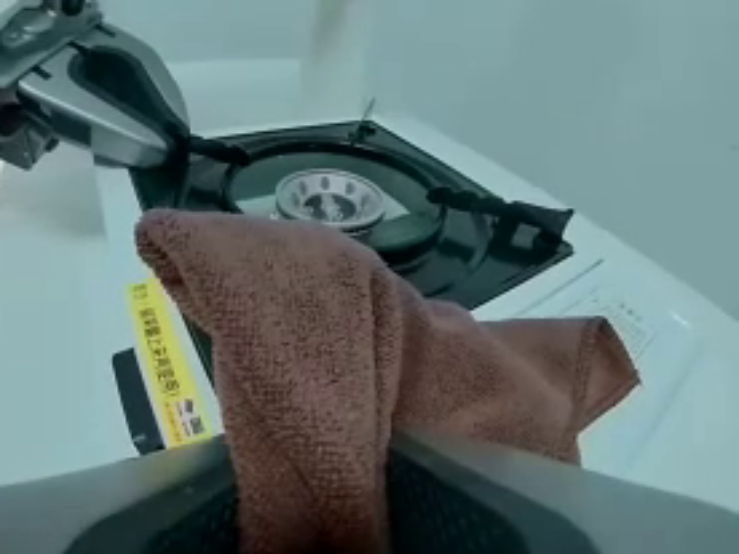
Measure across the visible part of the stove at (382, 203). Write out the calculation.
Actual span ≈ 22.7 cm
Edges: (203, 147), (563, 260)
Span in the image = √((563 - 203)² + (260 - 147)²) = 377 px
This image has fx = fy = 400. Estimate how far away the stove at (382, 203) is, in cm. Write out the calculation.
Depth = focal length × actual span / span in the image = 400 × 22.7 / 377 = 24.1 cm
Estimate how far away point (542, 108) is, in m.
0.897
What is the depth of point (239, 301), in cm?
8.1
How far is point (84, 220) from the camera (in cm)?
33.0
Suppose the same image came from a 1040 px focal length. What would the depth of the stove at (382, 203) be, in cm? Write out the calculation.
Depth = focal length × actual span / span in the image = 1040 × 22.7 / 377 = 62.6 cm
